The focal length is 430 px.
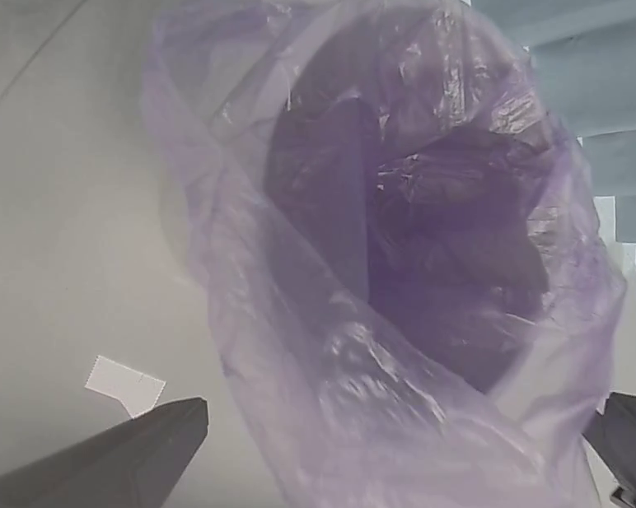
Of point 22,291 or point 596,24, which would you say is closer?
point 22,291

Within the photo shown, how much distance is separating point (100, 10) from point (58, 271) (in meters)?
0.21

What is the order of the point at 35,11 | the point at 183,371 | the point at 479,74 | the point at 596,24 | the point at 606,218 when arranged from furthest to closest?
the point at 606,218 → the point at 596,24 → the point at 183,371 → the point at 35,11 → the point at 479,74

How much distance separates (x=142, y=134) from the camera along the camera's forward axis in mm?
345

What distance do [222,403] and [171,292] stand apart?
0.387ft

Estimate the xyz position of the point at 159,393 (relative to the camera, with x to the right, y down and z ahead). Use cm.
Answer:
(-14.2, 12.4, 37.2)

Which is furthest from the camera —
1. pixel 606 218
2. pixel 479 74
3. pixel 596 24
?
pixel 606 218

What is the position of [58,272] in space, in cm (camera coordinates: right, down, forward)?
(-20.7, 1.9, 32.2)

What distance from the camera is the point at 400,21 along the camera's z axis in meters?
0.18

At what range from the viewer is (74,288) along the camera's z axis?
0.33 m

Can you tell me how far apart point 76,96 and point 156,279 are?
0.535 ft

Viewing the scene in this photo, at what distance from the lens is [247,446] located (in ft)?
1.37

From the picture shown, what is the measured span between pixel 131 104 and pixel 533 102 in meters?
0.31

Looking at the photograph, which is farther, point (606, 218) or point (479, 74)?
point (606, 218)

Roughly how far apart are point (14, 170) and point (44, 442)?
216 mm

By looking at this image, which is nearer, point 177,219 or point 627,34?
point 177,219

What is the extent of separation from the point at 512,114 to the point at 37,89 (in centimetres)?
35.0

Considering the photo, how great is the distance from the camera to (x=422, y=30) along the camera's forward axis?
18.9 cm

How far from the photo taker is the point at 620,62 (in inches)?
18.19

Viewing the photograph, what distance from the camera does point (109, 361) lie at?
347 mm

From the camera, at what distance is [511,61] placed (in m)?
0.21

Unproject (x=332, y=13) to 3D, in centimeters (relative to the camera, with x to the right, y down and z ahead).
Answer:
(0.3, -9.7, 15.7)

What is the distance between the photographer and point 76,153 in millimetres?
319
